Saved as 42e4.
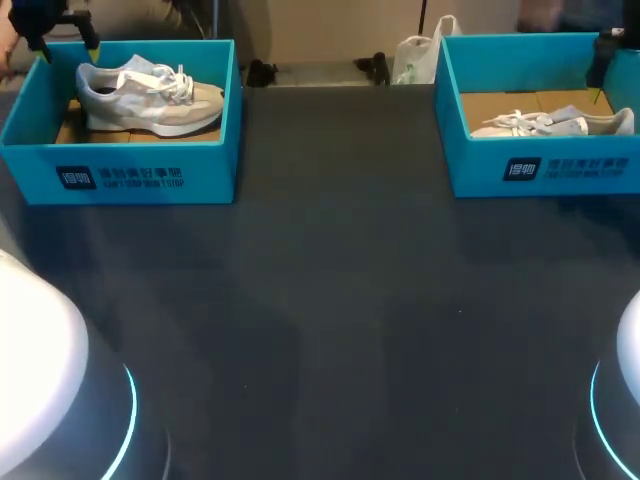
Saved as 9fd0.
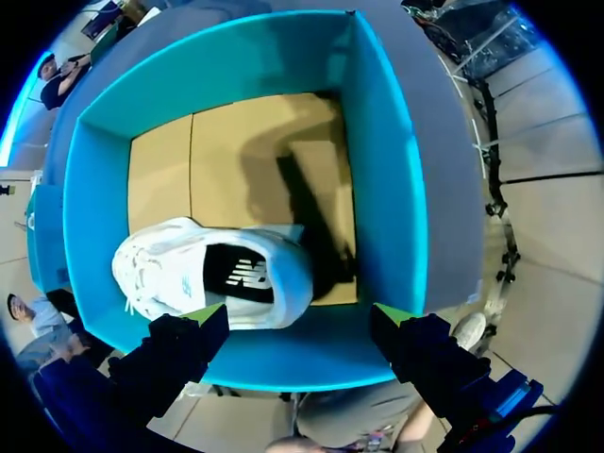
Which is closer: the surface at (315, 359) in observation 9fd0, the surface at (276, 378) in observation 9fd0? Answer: The surface at (276, 378) in observation 9fd0.
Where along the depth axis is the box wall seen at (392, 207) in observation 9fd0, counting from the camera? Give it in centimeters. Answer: 12.9 centimeters.
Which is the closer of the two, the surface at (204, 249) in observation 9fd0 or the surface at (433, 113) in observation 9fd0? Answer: The surface at (204, 249) in observation 9fd0.
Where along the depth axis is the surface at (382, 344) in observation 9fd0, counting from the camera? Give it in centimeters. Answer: 8.6 centimeters.
